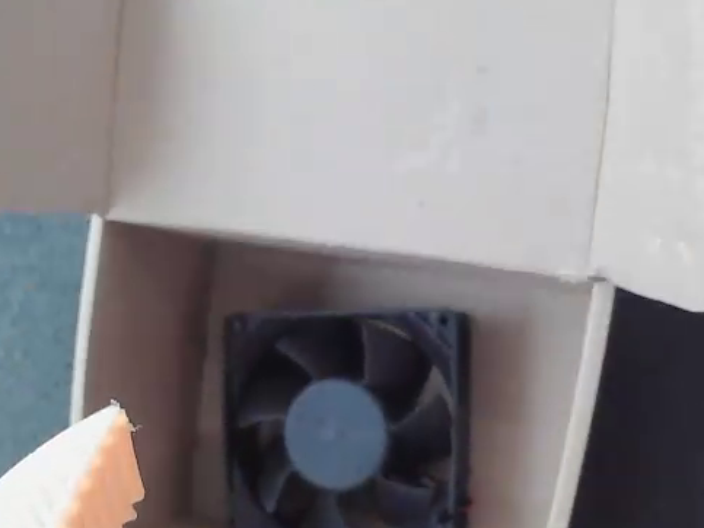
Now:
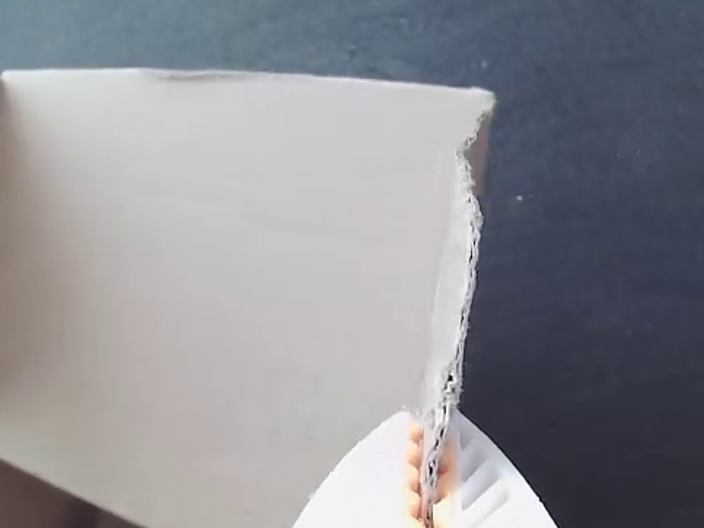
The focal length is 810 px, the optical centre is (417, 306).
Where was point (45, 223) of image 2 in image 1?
[199, 3]
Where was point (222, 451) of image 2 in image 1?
[406, 164]
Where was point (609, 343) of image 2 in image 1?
hidden
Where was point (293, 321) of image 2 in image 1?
[466, 48]
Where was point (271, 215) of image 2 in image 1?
out of view
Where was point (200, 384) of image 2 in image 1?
[380, 110]
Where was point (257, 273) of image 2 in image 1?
[428, 14]
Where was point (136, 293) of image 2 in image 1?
[307, 45]
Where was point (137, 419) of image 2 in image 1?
[316, 152]
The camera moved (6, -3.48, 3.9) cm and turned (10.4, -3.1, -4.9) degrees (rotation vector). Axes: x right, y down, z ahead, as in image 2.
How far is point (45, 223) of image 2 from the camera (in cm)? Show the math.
Same point in image 1: (199, 3)
Lens distortion: too large to triangulate
Depth by eye ~ 21.6 cm
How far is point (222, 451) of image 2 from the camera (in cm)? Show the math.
Same point in image 1: (406, 164)
Lens distortion: too large to triangulate
Depth by eye ~ 19.5 cm
